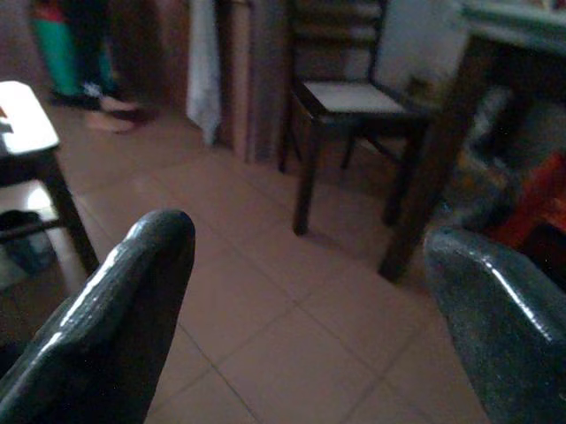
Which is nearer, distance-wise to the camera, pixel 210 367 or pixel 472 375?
pixel 472 375

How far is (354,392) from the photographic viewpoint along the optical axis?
805 mm

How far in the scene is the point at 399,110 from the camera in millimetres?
1043

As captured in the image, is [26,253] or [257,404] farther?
[26,253]

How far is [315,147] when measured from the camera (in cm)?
100.4

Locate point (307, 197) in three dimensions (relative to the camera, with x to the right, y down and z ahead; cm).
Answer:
(7.2, -4.3, 111.5)

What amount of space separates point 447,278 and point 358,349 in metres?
0.865

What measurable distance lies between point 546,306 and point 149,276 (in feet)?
0.238

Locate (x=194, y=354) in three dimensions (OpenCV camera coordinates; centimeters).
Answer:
(-20.9, 33.3, 83.2)

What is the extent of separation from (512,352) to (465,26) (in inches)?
29.48

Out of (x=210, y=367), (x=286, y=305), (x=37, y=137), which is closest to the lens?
(x=37, y=137)

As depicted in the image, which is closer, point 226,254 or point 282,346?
point 282,346

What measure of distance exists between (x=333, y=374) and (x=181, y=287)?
0.830 m

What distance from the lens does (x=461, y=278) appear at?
8.2cm

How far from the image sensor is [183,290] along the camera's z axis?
95 millimetres

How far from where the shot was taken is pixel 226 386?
2.588 feet

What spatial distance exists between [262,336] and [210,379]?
153mm

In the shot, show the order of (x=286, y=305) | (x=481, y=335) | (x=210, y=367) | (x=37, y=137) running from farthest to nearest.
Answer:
1. (x=286, y=305)
2. (x=210, y=367)
3. (x=37, y=137)
4. (x=481, y=335)

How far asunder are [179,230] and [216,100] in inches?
60.25

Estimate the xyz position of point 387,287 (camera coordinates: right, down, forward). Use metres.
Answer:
(0.298, 0.219, 1.030)

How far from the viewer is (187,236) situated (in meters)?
0.093

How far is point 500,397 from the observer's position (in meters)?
0.069

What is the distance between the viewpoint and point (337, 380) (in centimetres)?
82.0
